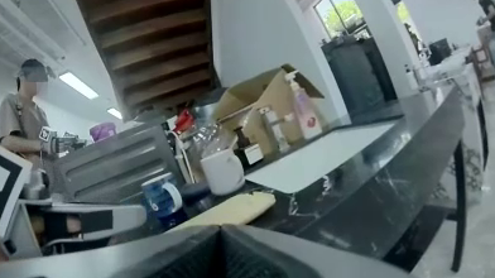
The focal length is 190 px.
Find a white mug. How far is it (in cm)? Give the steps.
Pixel: (225, 172)
Opposite edges: (206, 180), (242, 164)
Size in the image = sqrt((242 - 206)^2 + (180 - 164)^2) = 39 px
Physical size ≈ 9.0 cm
Depth = focal length * physical size / size in the image = 190 * 9.0 / 39 = 43.8 cm
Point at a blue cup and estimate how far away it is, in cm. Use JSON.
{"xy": [157, 196], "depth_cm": 36.8}
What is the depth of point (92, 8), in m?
1.398
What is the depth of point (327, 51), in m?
1.229
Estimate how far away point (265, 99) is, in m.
0.716
